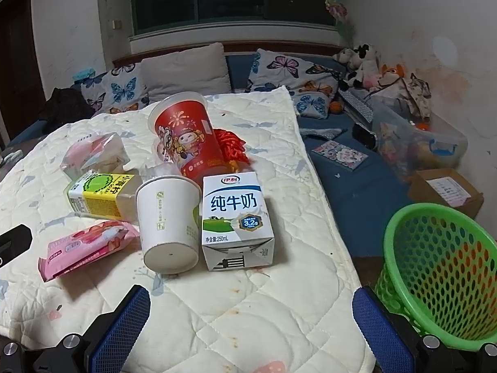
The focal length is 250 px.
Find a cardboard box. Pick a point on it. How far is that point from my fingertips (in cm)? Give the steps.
Where the fingertips would meet: pixel (253, 285), depth ~ 12.9 cm
Cardboard box: pixel (236, 227), depth ~ 22.9 cm
Ahead = object depth - fingertip depth = 22.9 - 12.9 = 10.0 cm
Right of the fingertips ~ -1.5 cm
Down from the fingertips ~ -2.7 cm
Total distance = sqrt(ahead**2 + right**2 + down**2) = sqrt(10.0**2 + (-1.5)**2 + (-2.7)**2) = 10.5 cm
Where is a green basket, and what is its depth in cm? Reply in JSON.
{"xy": [447, 276], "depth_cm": 39.2}
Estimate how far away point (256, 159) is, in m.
0.400
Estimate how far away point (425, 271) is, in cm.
43.2
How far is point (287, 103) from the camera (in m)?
0.565
